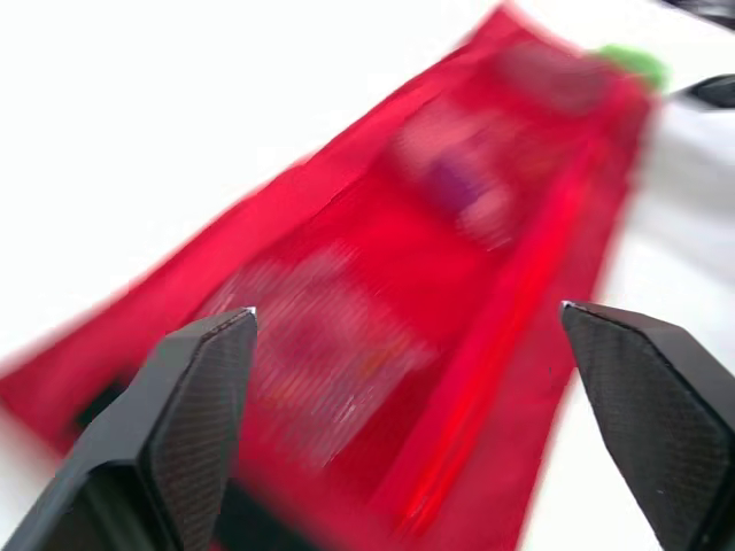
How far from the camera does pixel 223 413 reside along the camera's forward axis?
0.079m

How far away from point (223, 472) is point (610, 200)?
0.303 meters

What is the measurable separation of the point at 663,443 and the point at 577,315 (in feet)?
0.113

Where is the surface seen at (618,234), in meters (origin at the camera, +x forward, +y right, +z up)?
(0.289, 0.160, 0.027)

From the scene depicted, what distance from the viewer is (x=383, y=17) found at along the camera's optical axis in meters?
0.416

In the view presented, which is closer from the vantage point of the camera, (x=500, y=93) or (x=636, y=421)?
(x=636, y=421)

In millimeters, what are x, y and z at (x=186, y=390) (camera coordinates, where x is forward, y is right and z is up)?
(65, -27, -17)

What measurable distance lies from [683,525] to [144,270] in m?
0.203

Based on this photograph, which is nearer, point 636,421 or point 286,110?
point 636,421

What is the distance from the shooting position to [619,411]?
0.080m

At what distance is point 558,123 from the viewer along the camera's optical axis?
0.333m

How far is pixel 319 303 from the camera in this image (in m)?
0.198

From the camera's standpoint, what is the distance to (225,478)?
0.078 metres

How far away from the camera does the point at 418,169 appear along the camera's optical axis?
266 millimetres

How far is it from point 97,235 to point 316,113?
158mm

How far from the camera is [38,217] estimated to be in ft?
0.674

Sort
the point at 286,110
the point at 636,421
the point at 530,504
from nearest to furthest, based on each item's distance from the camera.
1. the point at 636,421
2. the point at 530,504
3. the point at 286,110

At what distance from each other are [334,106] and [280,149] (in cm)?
6.4

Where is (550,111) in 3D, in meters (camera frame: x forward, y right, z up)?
(0.341, 0.138, 0.126)

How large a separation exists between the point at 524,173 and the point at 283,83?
0.579ft

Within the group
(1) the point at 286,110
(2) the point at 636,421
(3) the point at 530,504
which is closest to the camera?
(2) the point at 636,421

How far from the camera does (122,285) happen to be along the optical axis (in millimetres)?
192

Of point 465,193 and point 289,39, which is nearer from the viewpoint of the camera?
point 465,193
